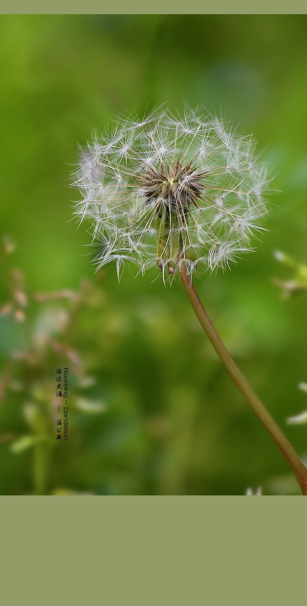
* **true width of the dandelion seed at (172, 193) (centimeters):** 4
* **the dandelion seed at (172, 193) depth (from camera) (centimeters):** 17
